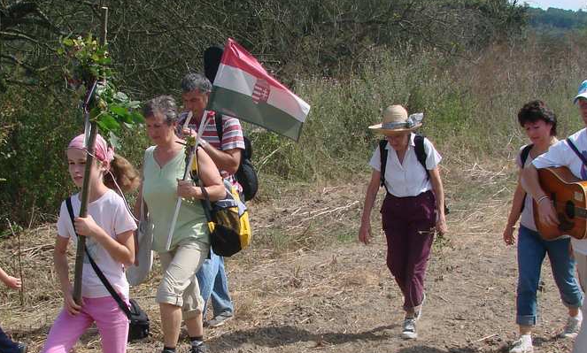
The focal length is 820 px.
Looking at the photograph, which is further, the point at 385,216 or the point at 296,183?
the point at 296,183

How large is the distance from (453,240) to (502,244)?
0.56 meters

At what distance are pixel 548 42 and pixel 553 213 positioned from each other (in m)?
22.7

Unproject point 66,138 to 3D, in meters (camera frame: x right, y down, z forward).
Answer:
(-2.76, -0.46, 9.91)

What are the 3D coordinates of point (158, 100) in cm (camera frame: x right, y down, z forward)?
(-84, -47, 506)

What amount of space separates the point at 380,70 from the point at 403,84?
0.67 meters

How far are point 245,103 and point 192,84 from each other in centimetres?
41

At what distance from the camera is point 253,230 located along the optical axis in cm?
1004

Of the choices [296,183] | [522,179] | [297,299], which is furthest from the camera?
[296,183]

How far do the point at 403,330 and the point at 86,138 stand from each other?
3.27 m

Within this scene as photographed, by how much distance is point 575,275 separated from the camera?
633cm

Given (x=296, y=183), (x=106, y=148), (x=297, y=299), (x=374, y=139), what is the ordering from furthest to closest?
(x=374, y=139) → (x=296, y=183) → (x=297, y=299) → (x=106, y=148)

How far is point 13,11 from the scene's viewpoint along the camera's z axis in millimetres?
10407

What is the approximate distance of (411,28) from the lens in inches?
765

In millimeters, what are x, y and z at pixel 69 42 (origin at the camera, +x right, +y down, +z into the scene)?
(-1182, -705, 4284)

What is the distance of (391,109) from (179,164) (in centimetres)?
172

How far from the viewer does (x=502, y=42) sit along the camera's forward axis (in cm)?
2342

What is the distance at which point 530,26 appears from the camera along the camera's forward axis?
1191 inches

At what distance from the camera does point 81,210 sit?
4.14 metres

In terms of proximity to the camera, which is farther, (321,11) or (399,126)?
(321,11)

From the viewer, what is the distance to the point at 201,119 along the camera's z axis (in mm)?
5960

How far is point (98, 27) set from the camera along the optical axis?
1065 centimetres

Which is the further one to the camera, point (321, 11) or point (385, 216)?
point (321, 11)
